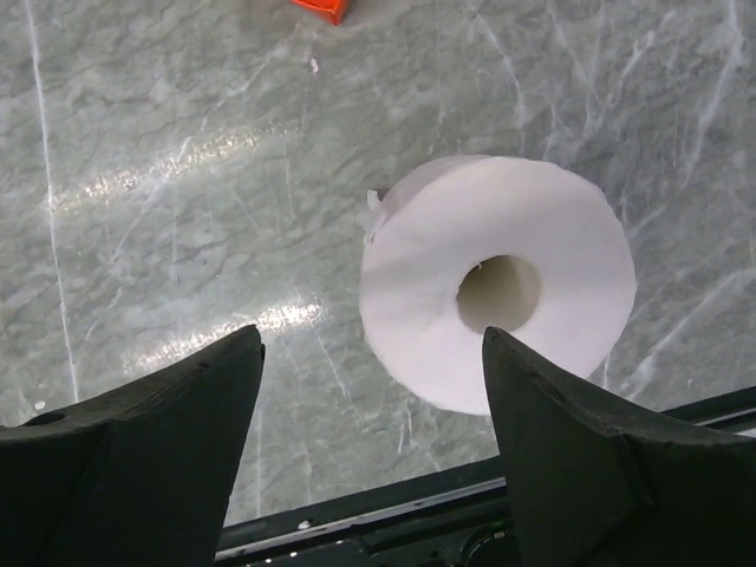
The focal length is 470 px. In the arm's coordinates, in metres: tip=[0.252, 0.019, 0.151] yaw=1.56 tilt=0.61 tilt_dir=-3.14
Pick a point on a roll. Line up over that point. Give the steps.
Roll: at (510, 245)
Where the gripper would land: (376, 300)
Error right in the picture ≈ 0.054 m
Error up in the picture ≈ 0.024 m
Picture right, in the arm's axes = (cos(yaw), sin(yaw)) = (cos(1.56), sin(1.56)) = (0.011, 1.000)
Picture up, in the arm's axes = (-sin(yaw), cos(yaw)) = (-1.000, 0.011)
Move = error right × picture right + error up × picture up = 0.054 × (0.011, 1.000) + 0.024 × (-1.000, 0.011) = (-0.023, 0.054) m
New position = tip + move = (0.252, 0.019) + (-0.023, 0.054) = (0.229, 0.073) m
Length of the move = √((-0.023)² + 0.054²) = 0.059 m
Lined up to begin with (within 0.02 m)? 0.059 ≥ 0.02, so no
